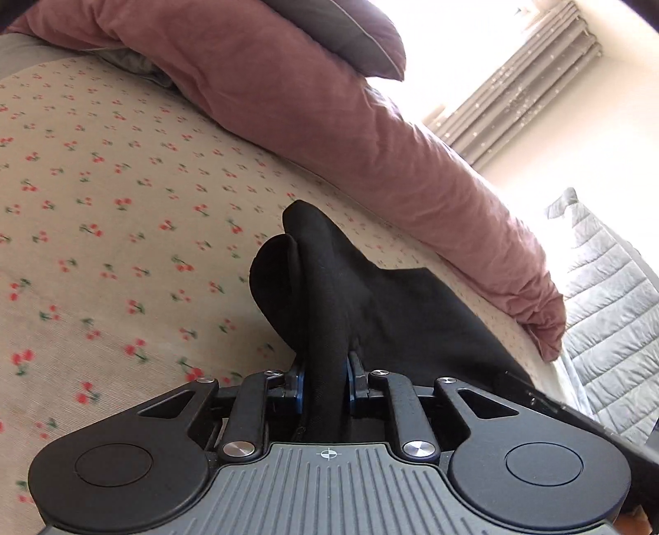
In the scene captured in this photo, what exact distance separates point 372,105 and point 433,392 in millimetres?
450

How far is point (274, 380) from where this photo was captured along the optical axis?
10.0 cm

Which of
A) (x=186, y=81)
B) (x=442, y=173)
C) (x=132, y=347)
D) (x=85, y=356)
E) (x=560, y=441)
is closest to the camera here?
(x=560, y=441)

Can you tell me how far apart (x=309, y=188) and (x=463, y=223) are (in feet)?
1.044

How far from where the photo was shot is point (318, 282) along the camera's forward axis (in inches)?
5.48

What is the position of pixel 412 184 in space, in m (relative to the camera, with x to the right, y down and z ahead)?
(0.135, -0.166, 0.476)

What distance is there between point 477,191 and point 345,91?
0.341 meters

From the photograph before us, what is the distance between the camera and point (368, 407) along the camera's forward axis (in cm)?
9.6

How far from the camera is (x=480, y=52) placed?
161.0cm

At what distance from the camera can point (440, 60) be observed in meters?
1.721

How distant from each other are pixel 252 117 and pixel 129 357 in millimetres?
349

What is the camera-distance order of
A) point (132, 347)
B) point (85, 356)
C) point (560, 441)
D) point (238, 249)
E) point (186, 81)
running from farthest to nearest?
point (186, 81), point (238, 249), point (132, 347), point (85, 356), point (560, 441)

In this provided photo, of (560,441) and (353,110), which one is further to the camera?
(353,110)

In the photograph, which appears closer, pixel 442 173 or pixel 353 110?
pixel 353 110

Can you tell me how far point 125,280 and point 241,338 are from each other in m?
0.096

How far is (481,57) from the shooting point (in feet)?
5.372

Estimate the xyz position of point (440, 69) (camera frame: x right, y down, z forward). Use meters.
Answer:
(0.819, -1.602, 1.765)

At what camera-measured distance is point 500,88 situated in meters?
1.716

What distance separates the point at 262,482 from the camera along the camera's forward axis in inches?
1.97

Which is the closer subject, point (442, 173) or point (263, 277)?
point (263, 277)

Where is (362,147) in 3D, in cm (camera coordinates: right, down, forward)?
(4.7, -20.2, 41.7)

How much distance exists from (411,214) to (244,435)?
51.1 cm

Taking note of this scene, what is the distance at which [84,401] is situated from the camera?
11.9 cm
